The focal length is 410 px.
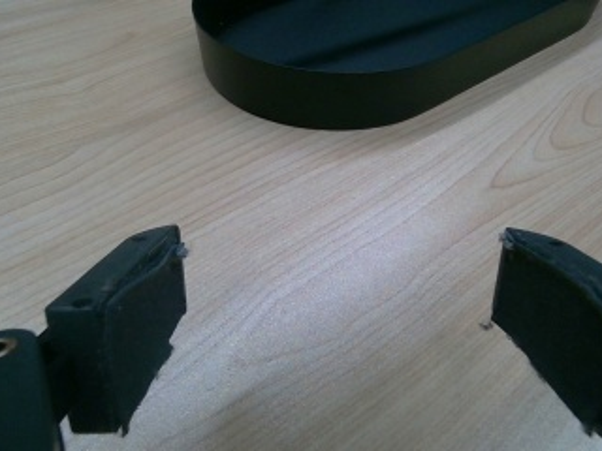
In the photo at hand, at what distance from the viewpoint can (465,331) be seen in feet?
0.449

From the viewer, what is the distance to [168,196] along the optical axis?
0.173 m

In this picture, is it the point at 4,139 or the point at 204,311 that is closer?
the point at 204,311

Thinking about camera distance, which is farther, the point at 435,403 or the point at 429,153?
the point at 429,153

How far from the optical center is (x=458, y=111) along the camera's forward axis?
211mm

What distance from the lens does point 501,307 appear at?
0.305 feet

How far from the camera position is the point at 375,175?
7.17 inches

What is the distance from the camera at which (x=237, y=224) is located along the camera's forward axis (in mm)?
164

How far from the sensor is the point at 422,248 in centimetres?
15.7

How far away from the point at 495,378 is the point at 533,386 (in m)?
0.011

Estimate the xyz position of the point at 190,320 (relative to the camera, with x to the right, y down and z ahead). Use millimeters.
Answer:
(-37, 32, 138)

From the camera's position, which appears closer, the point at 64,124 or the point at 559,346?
the point at 559,346

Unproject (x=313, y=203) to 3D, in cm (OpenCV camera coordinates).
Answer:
(0.5, -0.9, 17.1)

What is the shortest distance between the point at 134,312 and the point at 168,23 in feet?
0.816

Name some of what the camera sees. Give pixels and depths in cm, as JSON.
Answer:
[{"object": "black oval tray", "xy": [392, 57], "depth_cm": 24.2}]

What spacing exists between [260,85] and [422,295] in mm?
120

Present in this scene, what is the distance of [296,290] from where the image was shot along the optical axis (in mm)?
146

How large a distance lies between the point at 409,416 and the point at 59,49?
10.69 inches
